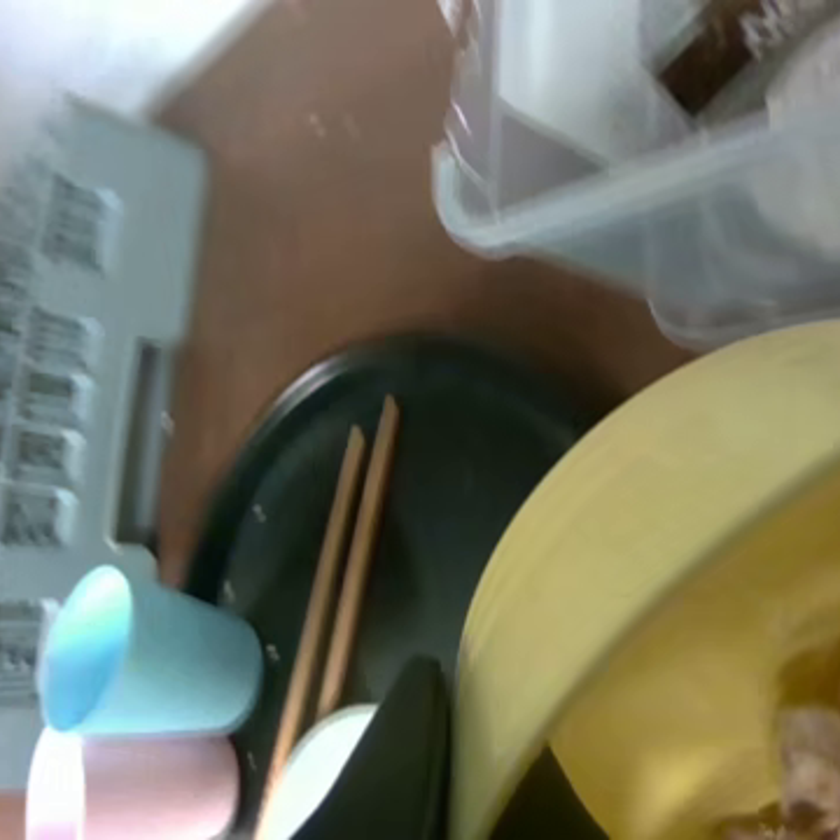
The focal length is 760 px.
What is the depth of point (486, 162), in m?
0.187
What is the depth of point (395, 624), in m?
0.328
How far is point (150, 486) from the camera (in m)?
0.544
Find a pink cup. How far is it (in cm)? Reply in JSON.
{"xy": [120, 789], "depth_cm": 34.2}
